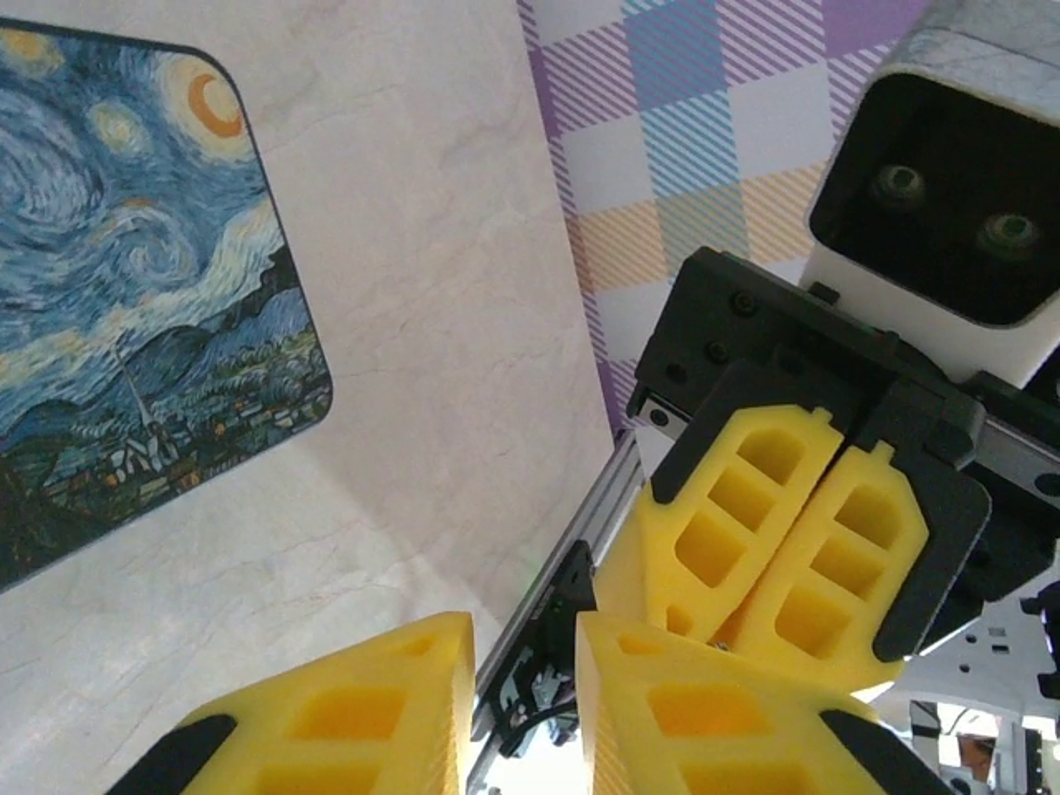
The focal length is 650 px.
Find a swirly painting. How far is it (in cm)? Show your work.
Position in the image: (163, 356)
Opposite edges: (165, 47), (165, 501)
Span in the image = 501 - 47 = 454 px
True span ≈ 13.6 cm
Depth = focal length · true span / span in the image = 650 · 13.6 / 454 = 19.5 cm
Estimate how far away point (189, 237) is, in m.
0.20
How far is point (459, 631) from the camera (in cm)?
8.2
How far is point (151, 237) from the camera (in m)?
0.18
